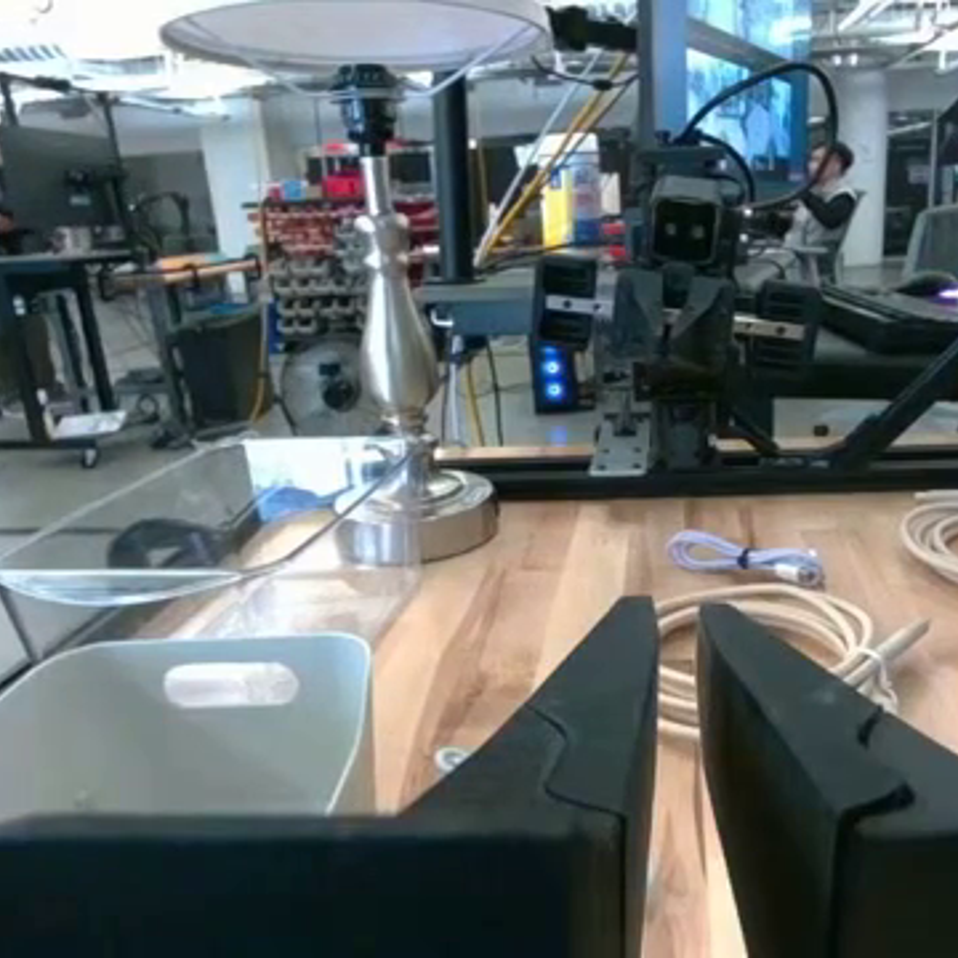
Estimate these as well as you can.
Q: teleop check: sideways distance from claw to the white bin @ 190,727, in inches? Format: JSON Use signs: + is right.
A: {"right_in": -6.6}
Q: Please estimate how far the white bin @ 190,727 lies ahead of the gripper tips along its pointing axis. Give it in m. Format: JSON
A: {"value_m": 0.181}
